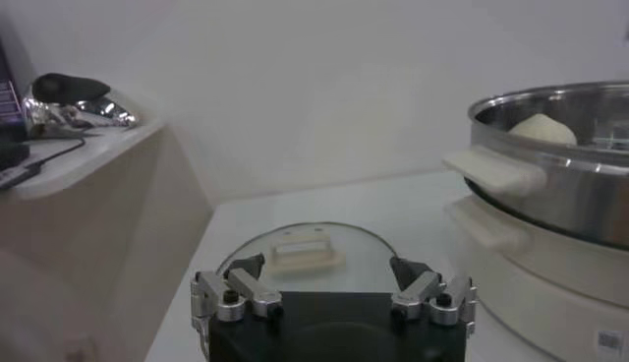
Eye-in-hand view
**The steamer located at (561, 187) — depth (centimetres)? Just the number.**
25.0

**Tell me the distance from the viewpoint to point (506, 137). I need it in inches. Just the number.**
11.1

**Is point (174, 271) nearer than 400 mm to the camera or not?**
No

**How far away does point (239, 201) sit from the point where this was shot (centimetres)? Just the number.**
72.9

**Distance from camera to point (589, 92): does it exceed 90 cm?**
No

